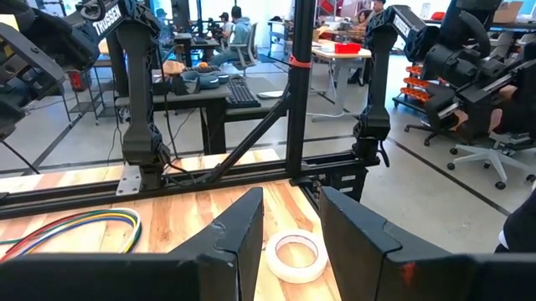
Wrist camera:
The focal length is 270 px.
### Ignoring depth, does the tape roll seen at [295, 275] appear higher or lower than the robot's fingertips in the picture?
Lower.

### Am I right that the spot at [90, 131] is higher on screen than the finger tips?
Yes.

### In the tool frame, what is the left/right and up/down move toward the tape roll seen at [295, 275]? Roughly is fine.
Right 3 centimeters and down 29 centimeters.

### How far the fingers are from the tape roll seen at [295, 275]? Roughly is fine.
40 centimeters.

